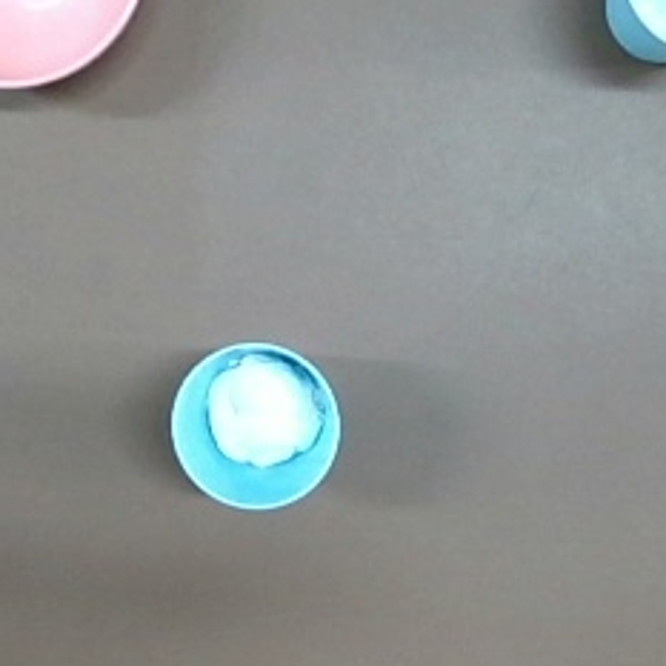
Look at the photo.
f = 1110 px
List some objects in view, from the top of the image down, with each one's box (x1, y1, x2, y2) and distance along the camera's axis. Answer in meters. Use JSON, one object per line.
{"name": "small blue cup", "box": [172, 343, 340, 512], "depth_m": 0.548}
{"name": "tall blue cup", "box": [172, 343, 340, 512], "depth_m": 0.565}

